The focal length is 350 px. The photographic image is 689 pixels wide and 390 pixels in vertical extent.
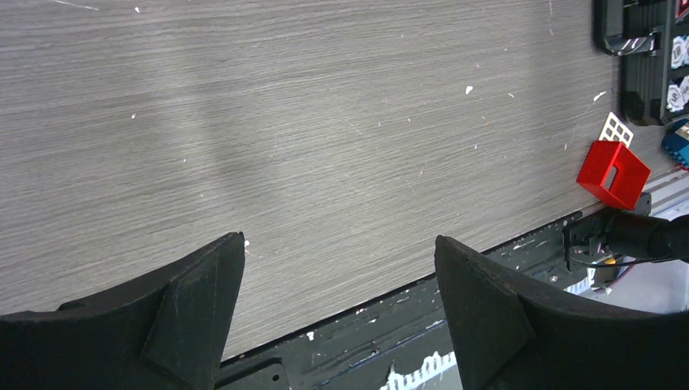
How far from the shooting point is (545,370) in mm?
68

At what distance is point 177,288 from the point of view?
3.49 inches

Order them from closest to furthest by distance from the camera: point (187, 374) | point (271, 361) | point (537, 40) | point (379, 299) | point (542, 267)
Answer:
point (187, 374) → point (271, 361) → point (379, 299) → point (537, 40) → point (542, 267)

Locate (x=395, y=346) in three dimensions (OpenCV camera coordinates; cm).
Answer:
(5.7, 16.5, 38.8)

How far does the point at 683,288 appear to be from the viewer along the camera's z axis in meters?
0.661

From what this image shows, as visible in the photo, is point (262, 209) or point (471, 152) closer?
point (262, 209)

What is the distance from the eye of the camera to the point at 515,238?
1.471ft

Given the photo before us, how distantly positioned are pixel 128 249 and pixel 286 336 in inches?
6.26

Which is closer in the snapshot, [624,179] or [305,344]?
[305,344]

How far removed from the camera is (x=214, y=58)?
266mm

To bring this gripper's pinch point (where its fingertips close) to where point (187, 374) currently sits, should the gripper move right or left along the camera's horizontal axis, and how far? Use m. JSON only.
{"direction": "left", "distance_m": 0.040}

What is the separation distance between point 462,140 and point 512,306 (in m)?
0.328

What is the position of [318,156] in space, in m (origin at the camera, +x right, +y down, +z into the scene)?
(-0.023, -0.037, 0.316)

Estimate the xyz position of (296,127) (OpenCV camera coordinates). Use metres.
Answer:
(-0.041, -0.060, 0.302)

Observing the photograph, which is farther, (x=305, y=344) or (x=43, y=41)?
(x=305, y=344)

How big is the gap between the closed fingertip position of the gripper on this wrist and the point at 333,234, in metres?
0.187

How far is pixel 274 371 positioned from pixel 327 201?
16.6cm

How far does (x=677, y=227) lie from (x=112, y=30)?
611 mm

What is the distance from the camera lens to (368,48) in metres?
0.318

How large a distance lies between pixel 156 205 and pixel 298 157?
4.67 inches

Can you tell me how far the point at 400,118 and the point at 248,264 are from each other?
199mm

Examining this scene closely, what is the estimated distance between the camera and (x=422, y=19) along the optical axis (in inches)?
13.24

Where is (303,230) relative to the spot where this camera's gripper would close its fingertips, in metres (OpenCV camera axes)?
(-0.035, 0.012, 0.172)

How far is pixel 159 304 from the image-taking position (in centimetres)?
8.0

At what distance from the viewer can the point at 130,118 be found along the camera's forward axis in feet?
0.819

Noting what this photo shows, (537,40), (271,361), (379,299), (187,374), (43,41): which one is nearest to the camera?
(187,374)

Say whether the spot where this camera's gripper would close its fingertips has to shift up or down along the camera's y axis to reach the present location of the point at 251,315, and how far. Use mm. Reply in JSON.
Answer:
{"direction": "down", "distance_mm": 88}
